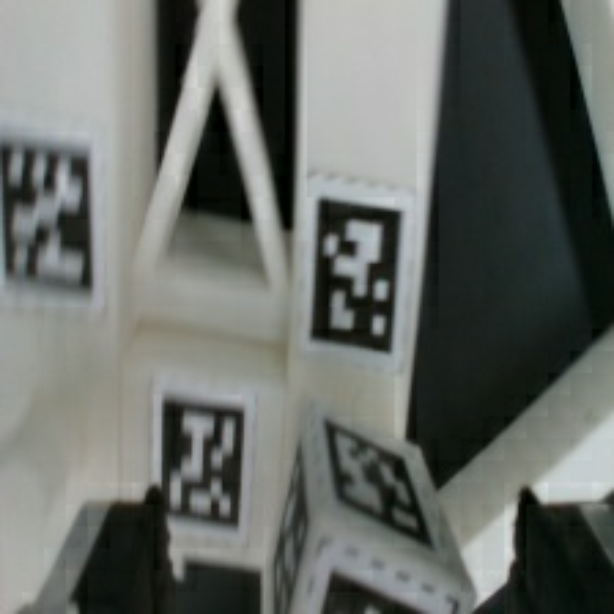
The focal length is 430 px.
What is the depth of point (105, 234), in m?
0.099
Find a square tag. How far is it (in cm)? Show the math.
Position in the image: (360, 245)
Opposite edges: (308, 270), (409, 275)
Span in pixels = √((409 - 308)² + (275 - 270)²) = 101 px
True span ≈ 2.4 cm
Distance from the camera = focal length · true span / span in pixels = 430 · 2.4 / 101 = 10.2 cm
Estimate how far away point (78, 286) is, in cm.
10.0
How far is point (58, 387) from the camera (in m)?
0.103
